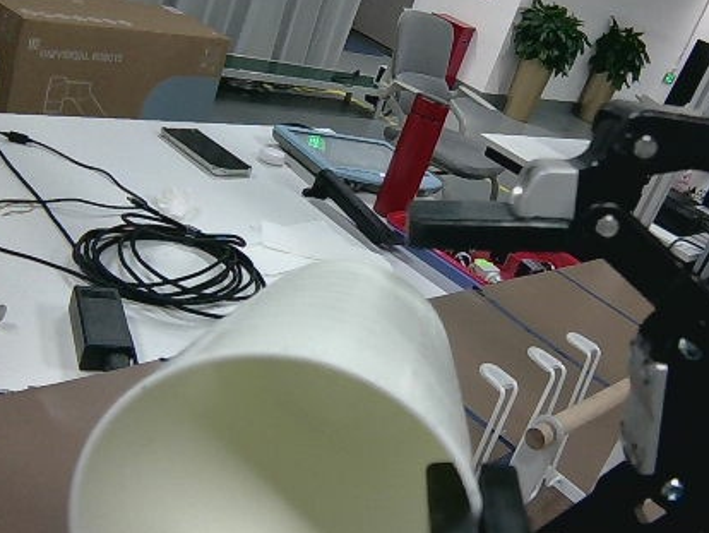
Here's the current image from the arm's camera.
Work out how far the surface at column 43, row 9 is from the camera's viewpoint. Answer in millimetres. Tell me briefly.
The surface at column 43, row 9 is at a depth of 2773 millimetres.
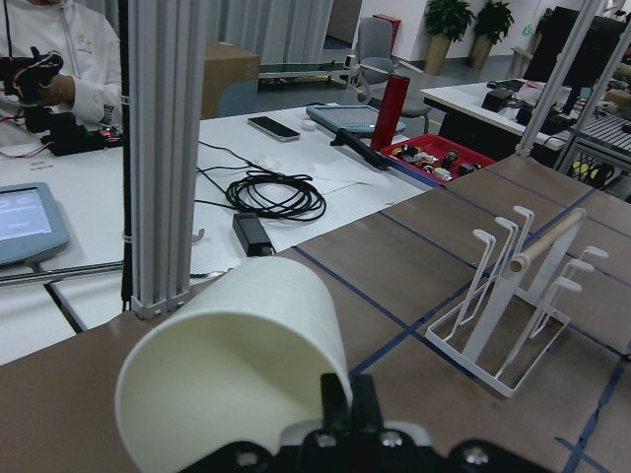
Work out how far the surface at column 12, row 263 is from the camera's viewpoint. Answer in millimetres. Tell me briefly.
The surface at column 12, row 263 is at a depth of 696 millimetres.
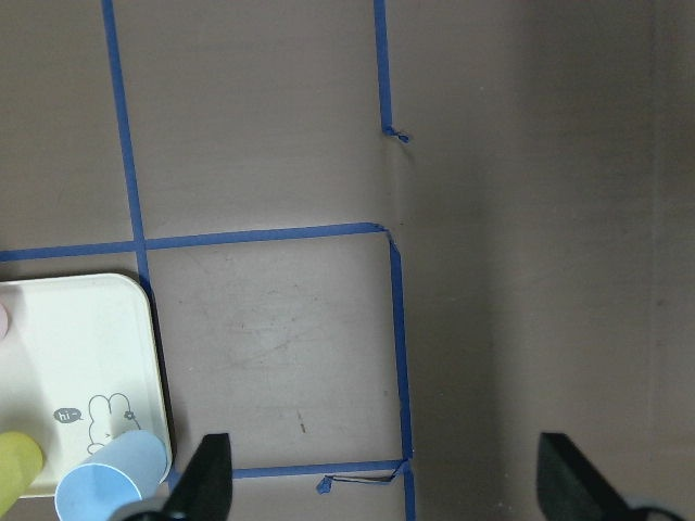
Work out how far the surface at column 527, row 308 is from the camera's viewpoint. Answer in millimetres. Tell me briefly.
The surface at column 527, row 308 is at a depth of 477 millimetres.
